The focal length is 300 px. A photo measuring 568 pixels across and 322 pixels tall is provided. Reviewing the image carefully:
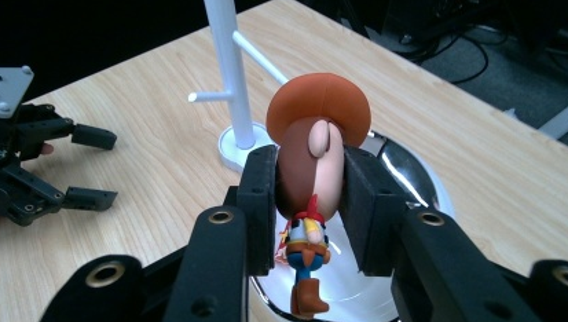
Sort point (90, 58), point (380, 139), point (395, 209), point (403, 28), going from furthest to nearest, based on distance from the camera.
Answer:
point (403, 28)
point (90, 58)
point (380, 139)
point (395, 209)

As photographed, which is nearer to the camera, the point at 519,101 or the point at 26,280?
the point at 26,280

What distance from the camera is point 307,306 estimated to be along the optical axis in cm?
7.2

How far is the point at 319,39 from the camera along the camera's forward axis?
45.3 cm

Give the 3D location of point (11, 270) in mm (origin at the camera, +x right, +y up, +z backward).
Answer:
(-238, -96, -261)

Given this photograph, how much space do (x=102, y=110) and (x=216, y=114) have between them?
15.3 cm

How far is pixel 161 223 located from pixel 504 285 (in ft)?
0.916

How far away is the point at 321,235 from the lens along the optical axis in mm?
82

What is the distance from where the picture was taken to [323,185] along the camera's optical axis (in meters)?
0.090

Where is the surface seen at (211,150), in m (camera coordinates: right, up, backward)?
(-0.081, 0.011, -0.332)

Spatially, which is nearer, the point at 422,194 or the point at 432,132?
the point at 422,194

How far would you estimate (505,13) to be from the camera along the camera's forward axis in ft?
4.737

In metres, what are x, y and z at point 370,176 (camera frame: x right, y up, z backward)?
(0.024, -0.004, -0.083)

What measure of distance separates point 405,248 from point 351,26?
144.6cm

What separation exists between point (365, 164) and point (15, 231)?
0.346 m

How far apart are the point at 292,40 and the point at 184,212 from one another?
0.307m

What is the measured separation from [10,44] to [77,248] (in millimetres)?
638

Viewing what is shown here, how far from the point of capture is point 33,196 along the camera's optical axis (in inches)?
9.51

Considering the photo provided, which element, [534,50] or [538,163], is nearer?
[538,163]

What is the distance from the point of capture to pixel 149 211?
0.952ft

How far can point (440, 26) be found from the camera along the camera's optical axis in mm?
1349

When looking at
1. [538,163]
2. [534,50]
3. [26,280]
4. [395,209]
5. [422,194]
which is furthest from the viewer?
[534,50]

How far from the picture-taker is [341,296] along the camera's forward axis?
0.226m
